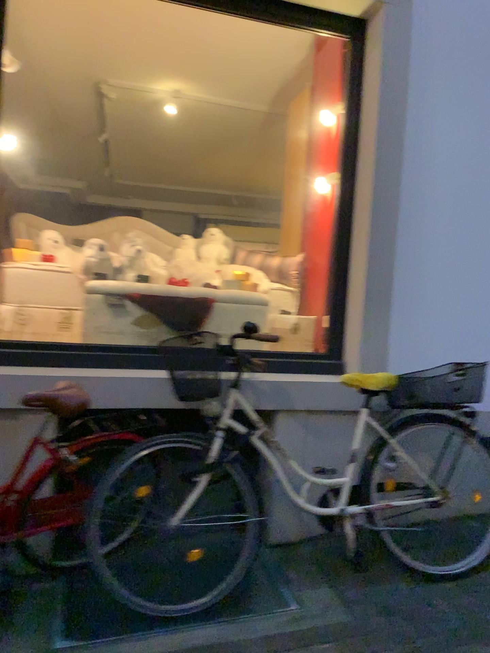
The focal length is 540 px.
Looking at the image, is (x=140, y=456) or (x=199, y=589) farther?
(x=140, y=456)

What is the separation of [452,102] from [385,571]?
241 cm

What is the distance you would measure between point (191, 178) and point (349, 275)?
96 centimetres

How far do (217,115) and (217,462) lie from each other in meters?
1.78

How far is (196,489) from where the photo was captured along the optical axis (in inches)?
102

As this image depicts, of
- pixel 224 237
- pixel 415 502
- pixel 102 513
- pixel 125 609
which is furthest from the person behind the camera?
pixel 224 237

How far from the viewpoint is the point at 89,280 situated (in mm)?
2670

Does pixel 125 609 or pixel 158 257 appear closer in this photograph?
pixel 125 609

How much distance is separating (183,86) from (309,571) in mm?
2426

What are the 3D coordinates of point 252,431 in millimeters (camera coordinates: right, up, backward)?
(38, -495, -2396)

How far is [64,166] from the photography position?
259cm

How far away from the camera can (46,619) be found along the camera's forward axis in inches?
82.2

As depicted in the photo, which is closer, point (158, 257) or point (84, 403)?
point (84, 403)

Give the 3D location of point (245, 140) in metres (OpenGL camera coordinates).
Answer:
(0.01, 0.94, -2.84)

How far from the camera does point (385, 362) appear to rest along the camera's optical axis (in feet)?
9.39

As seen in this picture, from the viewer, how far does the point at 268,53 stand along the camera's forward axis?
4172 mm

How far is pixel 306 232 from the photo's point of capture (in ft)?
9.82

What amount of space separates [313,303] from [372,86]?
1164 mm

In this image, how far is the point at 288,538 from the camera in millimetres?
2701

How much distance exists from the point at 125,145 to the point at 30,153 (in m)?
0.44

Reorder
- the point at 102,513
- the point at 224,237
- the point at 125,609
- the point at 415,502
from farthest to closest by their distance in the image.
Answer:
the point at 224,237 > the point at 102,513 > the point at 415,502 > the point at 125,609

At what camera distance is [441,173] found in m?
2.92

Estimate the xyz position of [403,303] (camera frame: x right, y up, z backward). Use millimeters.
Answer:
(845, 84, -2873)
